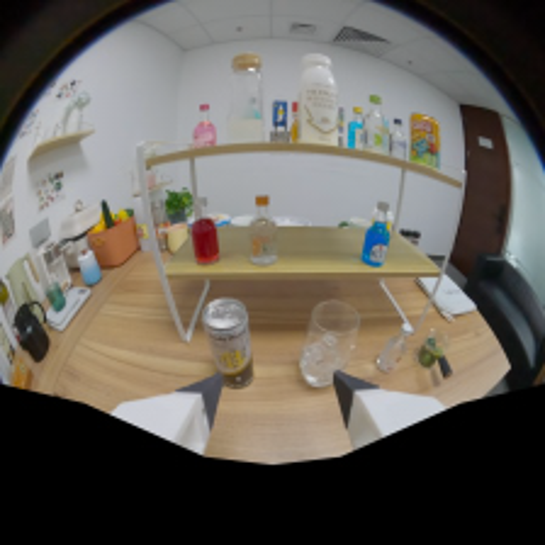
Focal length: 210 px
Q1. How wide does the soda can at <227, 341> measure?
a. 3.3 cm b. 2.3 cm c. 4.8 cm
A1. c.

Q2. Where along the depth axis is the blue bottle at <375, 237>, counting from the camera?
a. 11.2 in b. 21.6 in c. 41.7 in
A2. a.

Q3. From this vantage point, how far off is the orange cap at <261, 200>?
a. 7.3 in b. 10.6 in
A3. b.

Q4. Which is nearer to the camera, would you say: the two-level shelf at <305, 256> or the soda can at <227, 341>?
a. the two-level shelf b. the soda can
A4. b.

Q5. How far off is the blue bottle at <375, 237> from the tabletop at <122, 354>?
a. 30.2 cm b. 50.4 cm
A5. b.

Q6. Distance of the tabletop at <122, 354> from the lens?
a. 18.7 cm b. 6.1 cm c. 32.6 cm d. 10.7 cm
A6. c.

